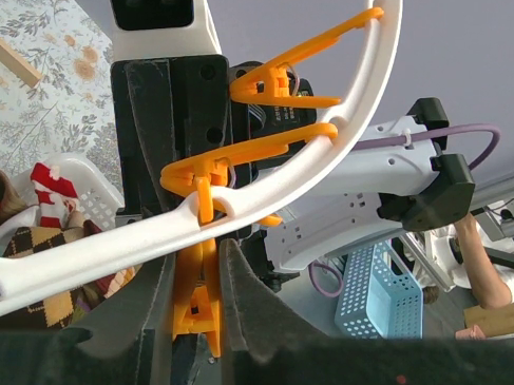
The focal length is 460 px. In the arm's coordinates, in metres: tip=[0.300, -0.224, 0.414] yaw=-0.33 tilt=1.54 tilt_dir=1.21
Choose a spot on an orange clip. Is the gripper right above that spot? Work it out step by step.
Orange clip: at (204, 296)
Going straight down, the gripper lands at: (198, 241)
Gap right in the picture ≈ 0.001 m
Gap up in the picture ≈ -0.020 m
Picture right, in the arm's axes = (cos(yaw), sin(yaw)) = (cos(-0.33), sin(-0.33)) = (0.946, -0.324)
Picture up, in the arm's axes = (-sin(yaw), cos(yaw)) = (0.324, 0.946)
Move = gap right * picture right + gap up * picture up = 0.001 * (0.946, -0.324) + (-0.020) * (0.324, 0.946) = (-0.006, -0.019) m
New position = tip + move = (0.300, -0.224) + (-0.006, -0.019) = (0.294, -0.243) m
Length of the move = sqrt((-0.006)^2 + (-0.019)^2) = 0.01992 m
Lined up (within 0.02 m)? 0.01992 < 0.02, so yes
